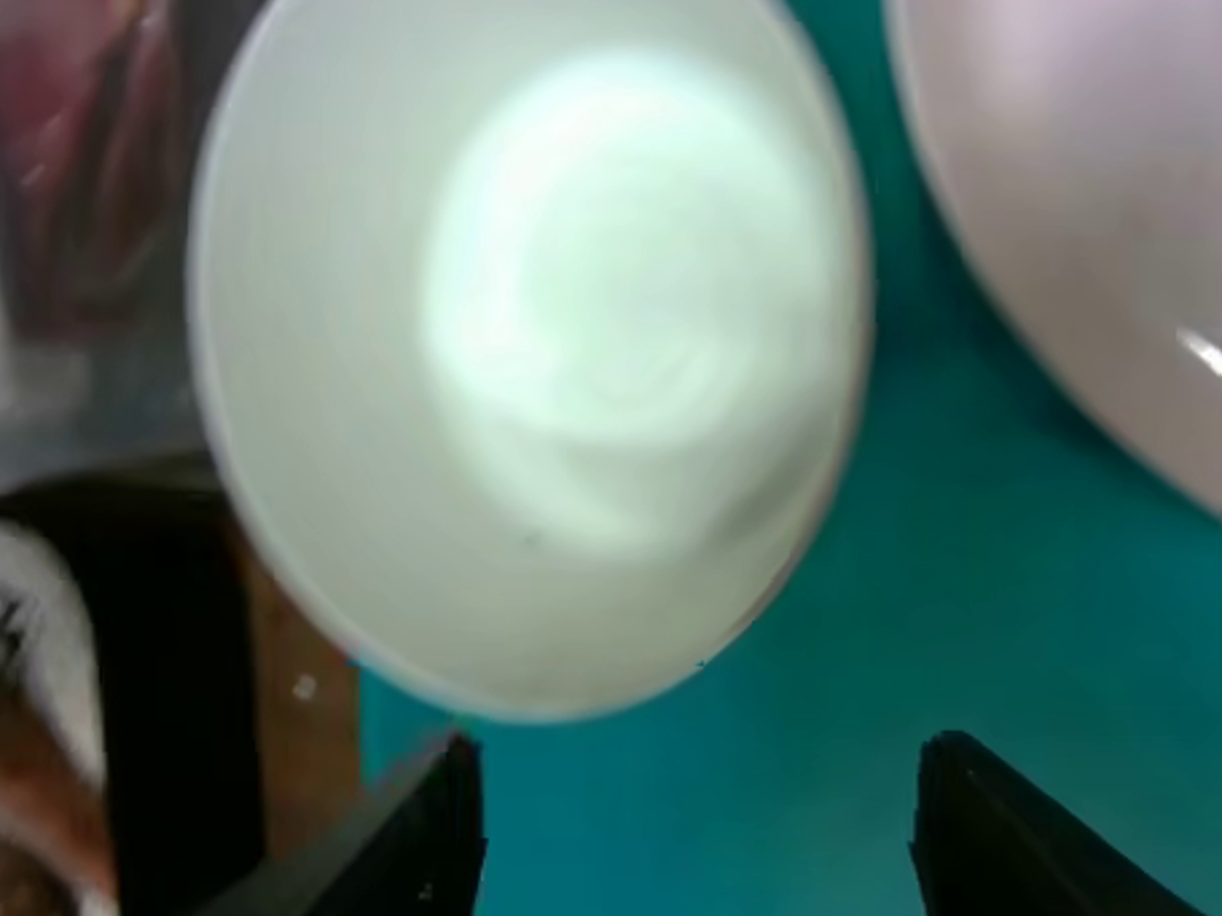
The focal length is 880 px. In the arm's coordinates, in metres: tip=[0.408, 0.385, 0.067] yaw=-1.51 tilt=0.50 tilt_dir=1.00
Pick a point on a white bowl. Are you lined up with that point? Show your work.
White bowl: pixel (533, 329)
Where the gripper would land: (848, 604)
Gap right in the image ≈ -0.064 m
Gap up in the image ≈ 0.048 m
Image right, in the arm's axes = (cos(yaw), sin(yaw)) = (cos(-1.51), sin(-1.51)) = (0.061, -0.998)
Image up, in the arm's axes = (-sin(yaw), cos(yaw)) = (0.998, 0.061)
Move = gap right * image right + gap up * image up = -0.064 * (0.061, -0.998) + 0.048 * (0.998, 0.061) = (0.044, 0.067) m
New position = tip + move = (0.408, 0.385) + (0.044, 0.067) = (0.452, 0.452) m
Length of the move = sqrt(0.044^2 + 0.067^2) = 0.080 m
Lined up (within 0.02 m)? 0.080 >= 0.02, so no
